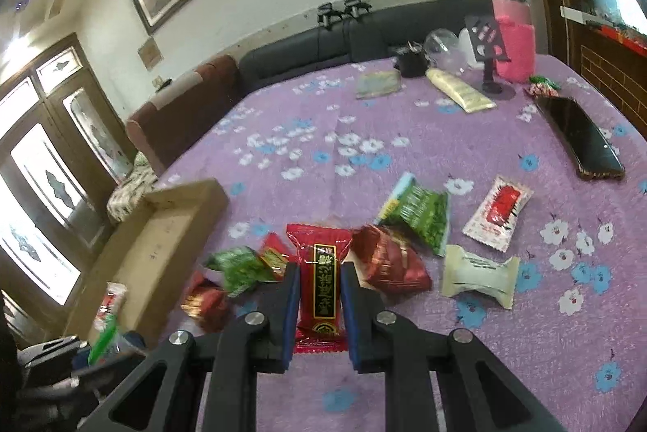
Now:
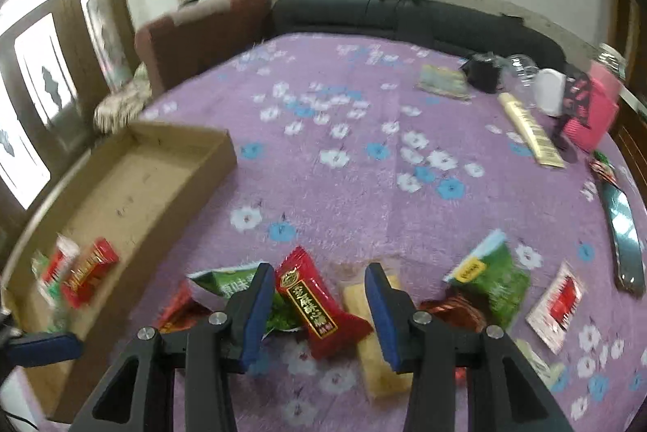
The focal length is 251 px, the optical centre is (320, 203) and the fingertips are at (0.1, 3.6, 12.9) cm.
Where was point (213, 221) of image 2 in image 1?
[218, 239]
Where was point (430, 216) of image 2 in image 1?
[362, 186]
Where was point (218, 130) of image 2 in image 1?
[208, 179]
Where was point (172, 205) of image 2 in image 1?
[184, 237]
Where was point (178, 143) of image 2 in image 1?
[184, 199]
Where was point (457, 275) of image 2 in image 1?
[381, 215]
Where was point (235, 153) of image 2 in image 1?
[225, 193]
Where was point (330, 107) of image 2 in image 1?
[288, 139]
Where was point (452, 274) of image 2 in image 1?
[378, 216]
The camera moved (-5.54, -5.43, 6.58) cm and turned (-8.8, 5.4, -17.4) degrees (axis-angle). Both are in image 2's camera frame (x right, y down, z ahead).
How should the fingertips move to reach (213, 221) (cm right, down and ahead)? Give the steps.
Same point in image 1: (218, 239)
Lens distortion: small
Corrected for the turn = (218, 239) rotated by (8.8, -5.4, 17.4) degrees = (189, 164)
Shift in y = 164 - 221 = -57 px
Pixels from centre = 164 - 203 = -39 px
Depth = (focal length * move down - pixels from centre * move ahead) / shift = (251 * (-5.43) - (-39) * 6.58) / (-57) = (-1362.93 - (-256.62)) / (-57) = -1106.31 / (-57) = 19.4 cm
Right of the camera: about -8.8 cm
Down from the camera: about 1.4 cm
From the fingertips = (right, down, depth) - fingertips = (-8.8, 1.4, 19.4) - (0.1, 3.6, 12.9) = (-8.9, -2.2, 6.5) cm
If I closed now, would that point be between the fingertips? no
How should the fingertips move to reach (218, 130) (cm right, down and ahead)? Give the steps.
Same point in image 1: (208, 179)
Lens distortion: small
Corrected for the turn = (208, 179) rotated by (8.8, -5.4, 17.4) degrees = (193, 98)
Shift in y = 98 - 130 = -32 px
Pixels from centre = 98 - 203 = -105 px
Depth = (focal length * move down - pixels from centre * move ahead) / shift = (251 * (-5.43) - (-105) * 6.58) / (-32) = (-1362.93 - (-690.9)) / (-32) = -672.03 / (-32) = 21.0 cm
Right of the camera: about -9.4 cm
Down from the camera: about -6.7 cm
From the fingertips = (right, down, depth) - fingertips = (-9.4, -6.7, 21.0) - (0.1, 3.6, 12.9) = (-9.5, -10.3, 8.1) cm
If I closed now, would that point be between the fingertips? no
